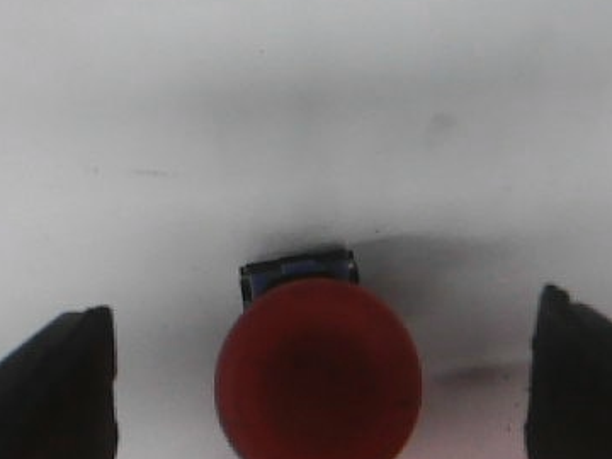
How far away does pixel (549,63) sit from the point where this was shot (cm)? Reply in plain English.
About 23.9 cm.
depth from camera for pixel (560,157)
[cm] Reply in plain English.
Estimated at 24.0 cm.
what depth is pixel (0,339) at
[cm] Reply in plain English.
Looks like 23.2 cm.
